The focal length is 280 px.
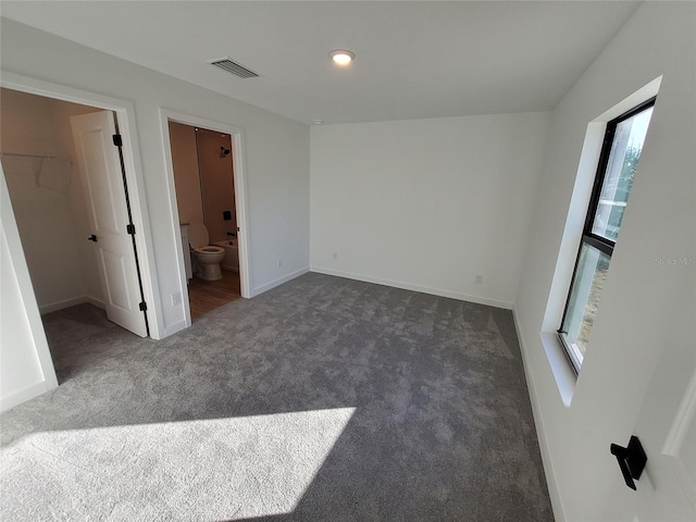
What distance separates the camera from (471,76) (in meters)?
2.25

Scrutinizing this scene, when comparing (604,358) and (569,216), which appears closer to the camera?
(604,358)

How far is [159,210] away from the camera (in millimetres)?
2611

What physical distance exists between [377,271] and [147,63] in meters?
3.53

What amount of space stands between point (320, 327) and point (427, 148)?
106 inches

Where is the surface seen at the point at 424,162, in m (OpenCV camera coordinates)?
(1.04, -1.33, 3.84)

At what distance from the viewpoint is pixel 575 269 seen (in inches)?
78.7

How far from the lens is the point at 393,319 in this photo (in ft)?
11.1

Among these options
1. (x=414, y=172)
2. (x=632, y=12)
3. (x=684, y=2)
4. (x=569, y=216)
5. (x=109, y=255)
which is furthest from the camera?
(x=414, y=172)

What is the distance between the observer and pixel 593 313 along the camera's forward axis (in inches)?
66.9

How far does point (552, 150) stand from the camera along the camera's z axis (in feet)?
9.11

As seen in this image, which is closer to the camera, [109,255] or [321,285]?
[109,255]

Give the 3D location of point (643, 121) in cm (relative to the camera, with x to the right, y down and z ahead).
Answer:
(145, -69, 140)

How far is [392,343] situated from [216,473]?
1799 mm

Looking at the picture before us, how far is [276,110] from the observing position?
11.6 ft

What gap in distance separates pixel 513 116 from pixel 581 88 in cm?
128

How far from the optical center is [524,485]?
152cm

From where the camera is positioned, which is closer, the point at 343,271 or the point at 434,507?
the point at 434,507

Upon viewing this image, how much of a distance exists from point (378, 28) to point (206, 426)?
2608mm

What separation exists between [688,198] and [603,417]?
831 millimetres

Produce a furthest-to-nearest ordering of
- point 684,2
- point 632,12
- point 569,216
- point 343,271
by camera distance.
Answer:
point 343,271 > point 569,216 > point 632,12 > point 684,2

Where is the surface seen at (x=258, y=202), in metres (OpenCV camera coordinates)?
(-1.16, -0.75, 3.69)

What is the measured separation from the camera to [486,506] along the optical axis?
141 centimetres
